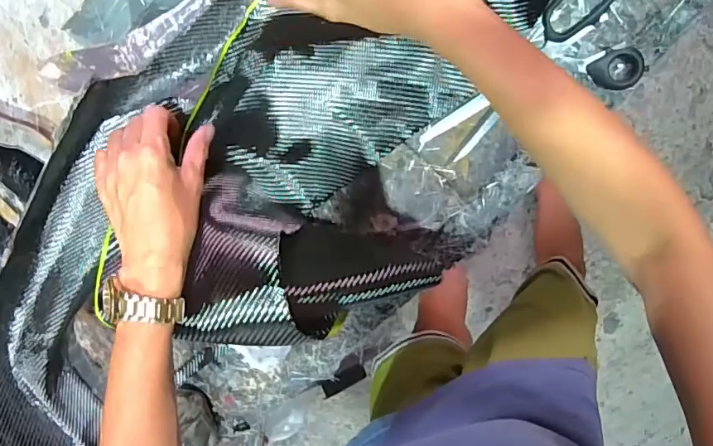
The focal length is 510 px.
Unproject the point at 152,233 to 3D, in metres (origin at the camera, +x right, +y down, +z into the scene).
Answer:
(-0.150, 0.008, 0.356)

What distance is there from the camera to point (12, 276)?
0.43 meters

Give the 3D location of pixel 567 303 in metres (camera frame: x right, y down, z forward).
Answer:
(0.309, 0.117, 0.693)

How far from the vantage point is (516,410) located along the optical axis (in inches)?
20.97

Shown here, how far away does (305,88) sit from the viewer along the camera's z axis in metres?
0.47

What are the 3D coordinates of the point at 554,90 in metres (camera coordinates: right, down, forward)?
(0.133, -0.087, 0.313)

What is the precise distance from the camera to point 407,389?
73.5 centimetres

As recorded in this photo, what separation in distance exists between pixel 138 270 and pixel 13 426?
0.33 metres

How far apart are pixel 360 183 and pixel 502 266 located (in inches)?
36.05

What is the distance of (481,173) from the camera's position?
1.604 ft

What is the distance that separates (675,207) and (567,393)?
1.098ft

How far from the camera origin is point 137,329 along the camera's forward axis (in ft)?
1.13

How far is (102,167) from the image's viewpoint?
0.37m

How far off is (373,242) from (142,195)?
0.25 metres

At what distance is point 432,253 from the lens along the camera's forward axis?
528mm

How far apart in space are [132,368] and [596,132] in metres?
0.36

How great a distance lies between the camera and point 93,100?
1.268 ft
